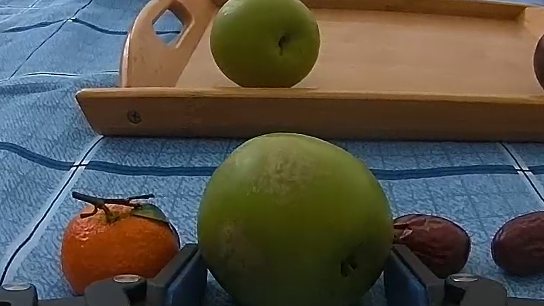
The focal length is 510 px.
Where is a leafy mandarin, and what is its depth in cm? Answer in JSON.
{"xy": [118, 245], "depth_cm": 14.2}
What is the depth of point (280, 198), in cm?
12.8
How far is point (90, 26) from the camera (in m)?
0.402
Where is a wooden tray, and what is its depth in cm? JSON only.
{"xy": [369, 118], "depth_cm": 25.0}
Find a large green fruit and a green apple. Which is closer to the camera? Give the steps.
Large green fruit: at (294, 228), depth ≈ 12.5 cm
Green apple: at (264, 39), depth ≈ 26.0 cm
Compare the depths: 12.5 < 26.0
Closer to the camera: large green fruit
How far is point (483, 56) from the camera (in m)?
0.363
